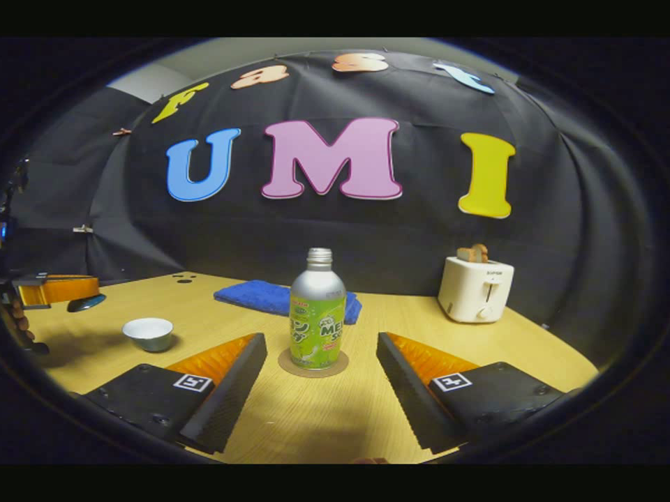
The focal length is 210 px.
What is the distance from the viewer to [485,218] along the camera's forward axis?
0.460 meters

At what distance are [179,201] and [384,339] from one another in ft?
2.530

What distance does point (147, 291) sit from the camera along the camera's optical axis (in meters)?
0.409

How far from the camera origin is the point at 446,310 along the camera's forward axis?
16.69 inches

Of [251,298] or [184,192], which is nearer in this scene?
[251,298]

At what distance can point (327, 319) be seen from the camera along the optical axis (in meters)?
0.215

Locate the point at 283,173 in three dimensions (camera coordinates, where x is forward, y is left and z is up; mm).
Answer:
(507, 130, 232)

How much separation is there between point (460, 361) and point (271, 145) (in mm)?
612

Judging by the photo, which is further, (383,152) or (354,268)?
(354,268)

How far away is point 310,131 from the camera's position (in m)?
0.462

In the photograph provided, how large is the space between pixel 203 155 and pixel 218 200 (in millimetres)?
202

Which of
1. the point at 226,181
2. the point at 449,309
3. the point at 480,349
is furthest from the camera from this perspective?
the point at 226,181

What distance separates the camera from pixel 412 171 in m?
0.468

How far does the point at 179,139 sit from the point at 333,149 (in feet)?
1.861

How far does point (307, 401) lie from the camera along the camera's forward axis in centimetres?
16.4

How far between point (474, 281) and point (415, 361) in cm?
34.8

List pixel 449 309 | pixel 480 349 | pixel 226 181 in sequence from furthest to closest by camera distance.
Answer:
1. pixel 226 181
2. pixel 449 309
3. pixel 480 349

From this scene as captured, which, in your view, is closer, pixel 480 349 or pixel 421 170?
pixel 480 349

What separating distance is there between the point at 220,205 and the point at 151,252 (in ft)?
1.311

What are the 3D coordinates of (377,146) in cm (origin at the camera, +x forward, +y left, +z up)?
(45.7, -11.2, 30.2)

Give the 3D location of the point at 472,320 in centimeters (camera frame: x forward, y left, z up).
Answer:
(35.1, -29.9, -15.8)

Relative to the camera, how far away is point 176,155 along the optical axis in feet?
1.571

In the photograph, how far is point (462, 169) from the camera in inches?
17.20
